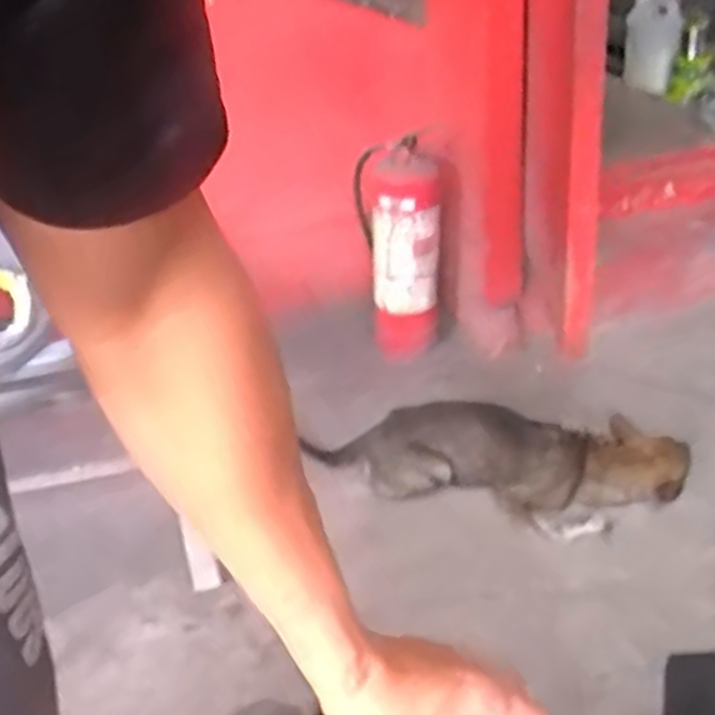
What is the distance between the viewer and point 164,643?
4.212 feet

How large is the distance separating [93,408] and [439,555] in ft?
1.975

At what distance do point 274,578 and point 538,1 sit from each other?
1300 mm

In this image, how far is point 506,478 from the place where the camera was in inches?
56.21

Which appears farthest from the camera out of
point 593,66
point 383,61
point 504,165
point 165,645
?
point 383,61

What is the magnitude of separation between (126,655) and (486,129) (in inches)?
43.88

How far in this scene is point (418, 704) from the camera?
1.629 feet

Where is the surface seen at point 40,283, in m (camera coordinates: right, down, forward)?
(-0.136, -0.032, 0.373)

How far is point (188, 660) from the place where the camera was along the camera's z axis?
127.2 cm

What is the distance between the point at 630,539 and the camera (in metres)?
1.445

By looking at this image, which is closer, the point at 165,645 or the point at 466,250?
the point at 165,645

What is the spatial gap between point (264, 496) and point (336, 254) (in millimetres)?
1606

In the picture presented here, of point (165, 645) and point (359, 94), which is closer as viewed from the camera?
point (165, 645)

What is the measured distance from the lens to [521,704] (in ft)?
1.728

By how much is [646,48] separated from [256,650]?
6.950 ft

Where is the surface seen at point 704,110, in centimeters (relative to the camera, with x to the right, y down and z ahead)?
(93.2, -66.4, 234.7)

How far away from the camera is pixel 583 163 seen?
1199 mm

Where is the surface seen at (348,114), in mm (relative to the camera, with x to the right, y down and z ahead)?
(-21, -547, 1947)

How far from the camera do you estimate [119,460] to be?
140.4cm

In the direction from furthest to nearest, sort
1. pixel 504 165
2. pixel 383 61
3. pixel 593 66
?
pixel 383 61, pixel 504 165, pixel 593 66

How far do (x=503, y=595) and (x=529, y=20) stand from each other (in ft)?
3.154

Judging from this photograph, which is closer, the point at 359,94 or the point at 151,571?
the point at 151,571

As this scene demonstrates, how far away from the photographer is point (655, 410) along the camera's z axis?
170.2 centimetres
